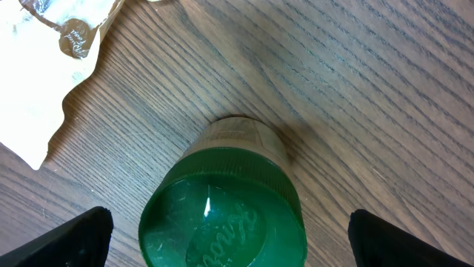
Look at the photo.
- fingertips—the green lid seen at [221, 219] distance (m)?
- Roughly 0.009 m.
